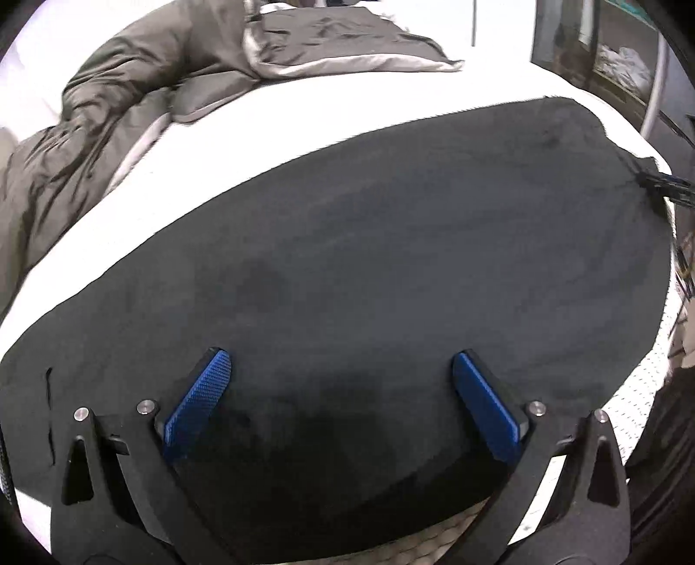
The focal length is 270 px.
The surface at 486,112 appears at a camera distance of 0.270 metres.
From the viewpoint, the surface at 328,60 is farther than the surface at 518,252 by approximately 0.312 metres.
From where the picture was taken, the surface at 185,350 is about 0.154 metres away.
